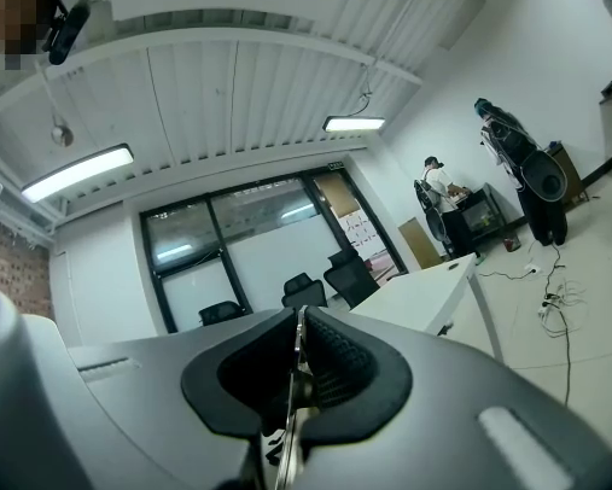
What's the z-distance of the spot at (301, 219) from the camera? ~8.7 ft
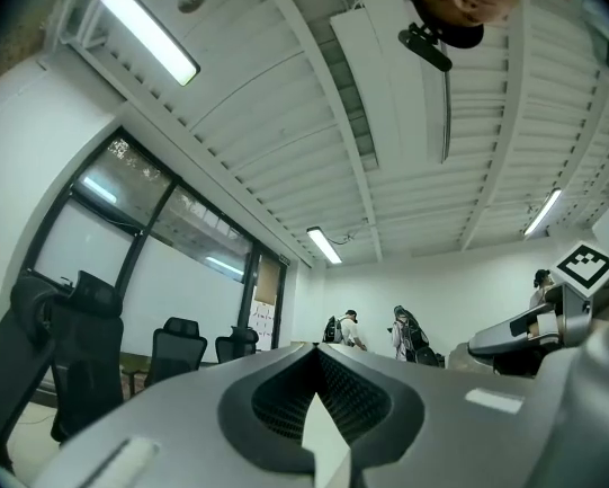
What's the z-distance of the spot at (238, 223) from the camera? ~8.5 ft
